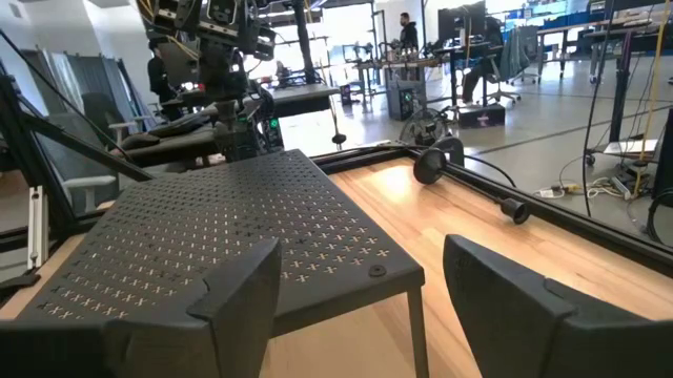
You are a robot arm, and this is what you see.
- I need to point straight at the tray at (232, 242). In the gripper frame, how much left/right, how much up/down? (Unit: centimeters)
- 8.0 cm left, 6.0 cm down
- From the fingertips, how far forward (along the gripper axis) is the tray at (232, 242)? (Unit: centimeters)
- 11.2 cm
